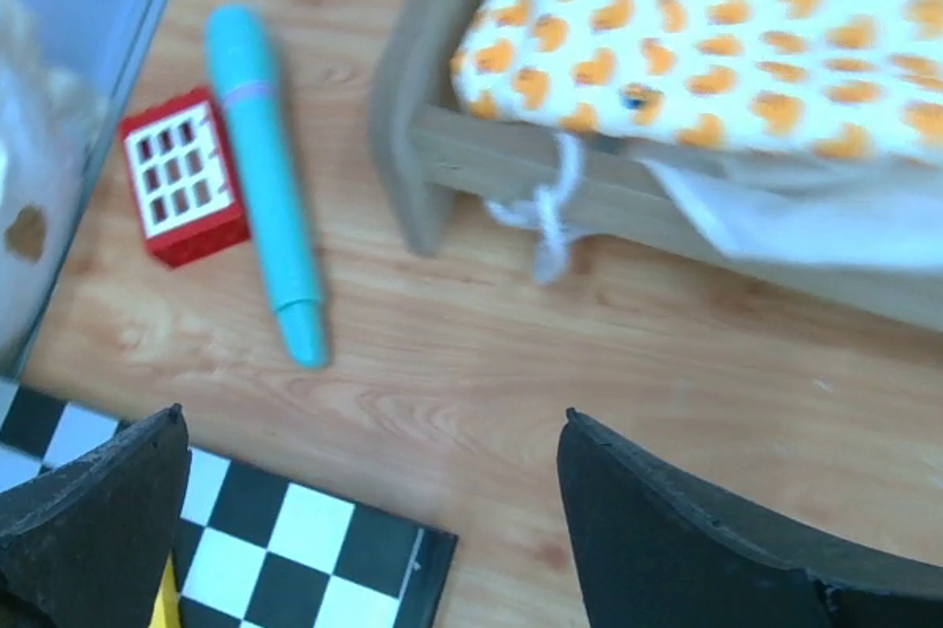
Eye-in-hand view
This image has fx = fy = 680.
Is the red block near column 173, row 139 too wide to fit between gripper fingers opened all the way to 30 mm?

Yes.

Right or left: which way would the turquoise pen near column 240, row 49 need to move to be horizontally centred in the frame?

Right.

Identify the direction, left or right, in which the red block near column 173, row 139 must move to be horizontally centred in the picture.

Right.

